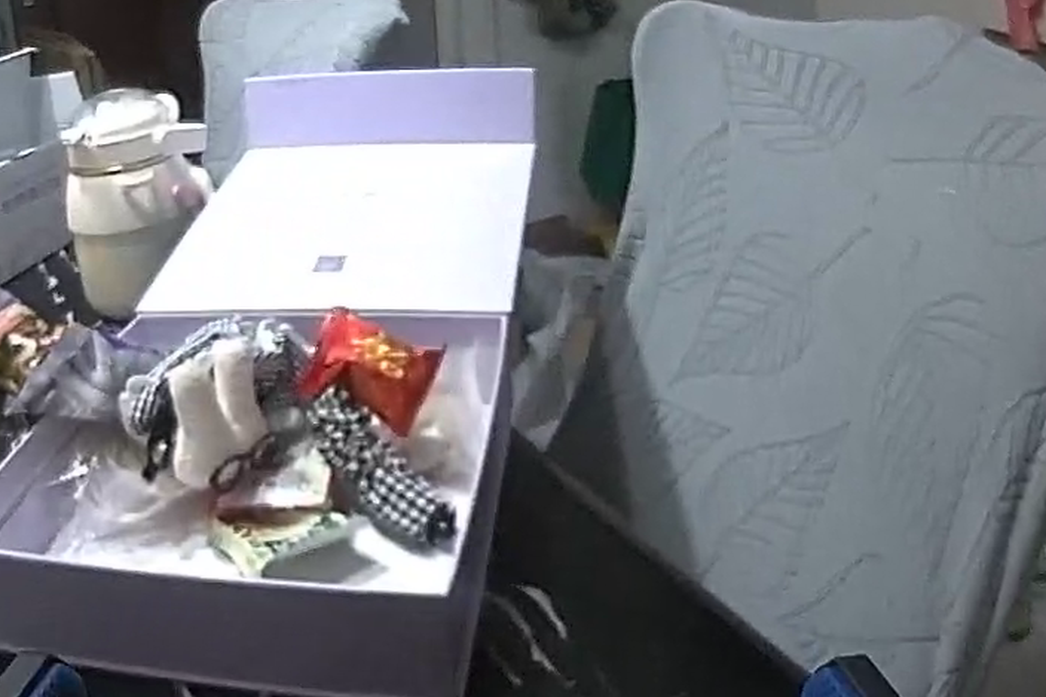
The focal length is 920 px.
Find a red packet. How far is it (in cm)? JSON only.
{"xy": [384, 370], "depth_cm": 43.4}
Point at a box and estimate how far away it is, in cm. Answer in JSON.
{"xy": [375, 196], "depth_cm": 60.3}
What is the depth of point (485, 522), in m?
0.397
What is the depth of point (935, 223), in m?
0.512
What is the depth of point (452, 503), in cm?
43.8
